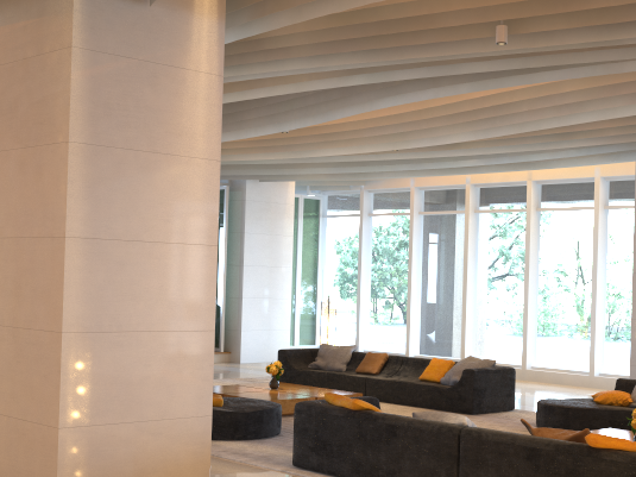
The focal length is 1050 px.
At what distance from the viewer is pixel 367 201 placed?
70.5ft

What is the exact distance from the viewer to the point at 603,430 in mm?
10476

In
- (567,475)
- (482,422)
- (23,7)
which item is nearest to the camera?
(567,475)

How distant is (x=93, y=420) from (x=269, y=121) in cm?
691

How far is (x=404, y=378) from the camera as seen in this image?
1452 cm

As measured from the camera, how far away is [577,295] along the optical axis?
17811 mm

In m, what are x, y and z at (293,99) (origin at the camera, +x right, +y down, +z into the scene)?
(-0.30, -1.65, 12.62)

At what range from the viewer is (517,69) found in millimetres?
9690

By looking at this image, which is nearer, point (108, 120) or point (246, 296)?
point (108, 120)

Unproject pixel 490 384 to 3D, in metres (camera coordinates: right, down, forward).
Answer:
(2.19, 1.86, 13.28)

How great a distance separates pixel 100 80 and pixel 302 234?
14.8 metres

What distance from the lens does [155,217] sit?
742 cm

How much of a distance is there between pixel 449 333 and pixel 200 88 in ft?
42.4

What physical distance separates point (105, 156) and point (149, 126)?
1.37ft

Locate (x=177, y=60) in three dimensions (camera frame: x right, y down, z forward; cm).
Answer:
(-100, -127, 756)

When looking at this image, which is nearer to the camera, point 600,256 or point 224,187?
point 600,256

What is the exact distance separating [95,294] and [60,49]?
1.65 metres

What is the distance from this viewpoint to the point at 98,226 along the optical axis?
280 inches

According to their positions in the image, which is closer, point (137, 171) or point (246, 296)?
point (137, 171)

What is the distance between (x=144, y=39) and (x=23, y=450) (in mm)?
2939

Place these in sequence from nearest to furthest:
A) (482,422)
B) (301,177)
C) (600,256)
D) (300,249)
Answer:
(482,422) < (600,256) < (301,177) < (300,249)

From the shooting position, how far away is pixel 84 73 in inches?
278

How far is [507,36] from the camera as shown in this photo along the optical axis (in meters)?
8.08
